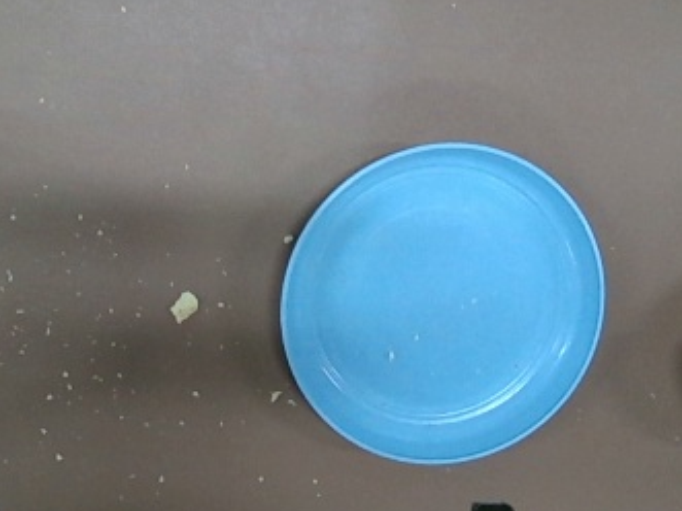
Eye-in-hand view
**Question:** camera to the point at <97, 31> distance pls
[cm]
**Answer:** 44.3 centimeters from the camera.

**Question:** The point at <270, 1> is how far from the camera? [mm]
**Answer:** The camera is 455 millimeters from the point at <270, 1>.

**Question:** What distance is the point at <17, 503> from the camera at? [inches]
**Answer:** Maybe 19.3 inches.

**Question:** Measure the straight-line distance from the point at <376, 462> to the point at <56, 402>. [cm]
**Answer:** About 20.5 centimeters.

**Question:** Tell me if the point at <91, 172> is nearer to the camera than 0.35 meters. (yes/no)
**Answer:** no

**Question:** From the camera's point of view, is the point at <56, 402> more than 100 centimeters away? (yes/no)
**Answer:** no

